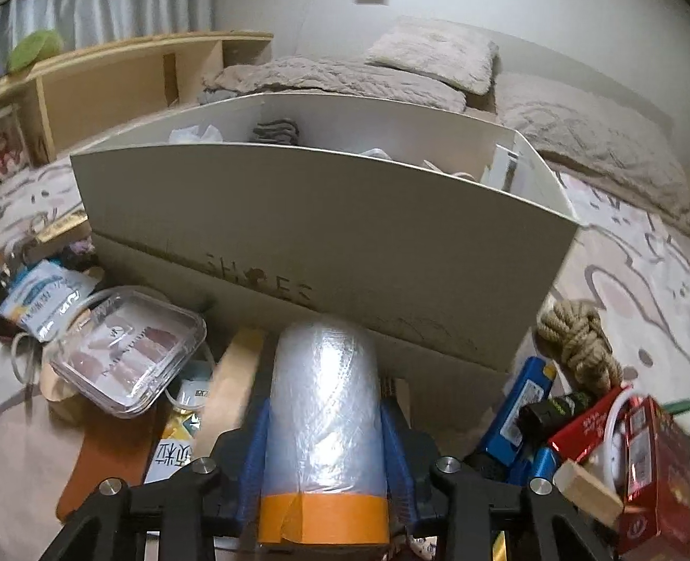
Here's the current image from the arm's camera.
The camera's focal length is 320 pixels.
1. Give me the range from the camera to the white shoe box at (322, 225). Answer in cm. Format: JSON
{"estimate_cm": 11.5}
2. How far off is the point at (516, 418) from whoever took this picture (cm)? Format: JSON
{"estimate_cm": 13.9}
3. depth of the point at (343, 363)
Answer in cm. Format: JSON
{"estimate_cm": 10.7}
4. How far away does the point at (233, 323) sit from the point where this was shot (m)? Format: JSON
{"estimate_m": 0.162}
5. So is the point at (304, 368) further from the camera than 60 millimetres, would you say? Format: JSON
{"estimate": true}
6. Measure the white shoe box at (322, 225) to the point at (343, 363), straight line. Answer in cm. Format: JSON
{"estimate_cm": 5.0}
